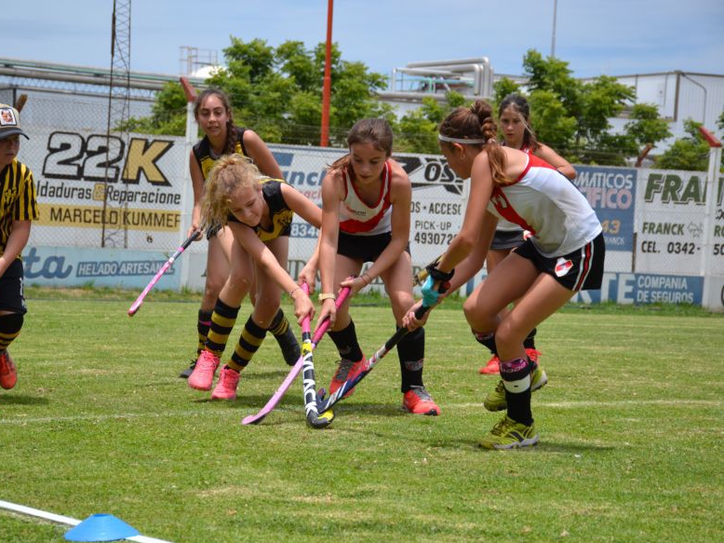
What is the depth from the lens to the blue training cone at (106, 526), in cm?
332.0
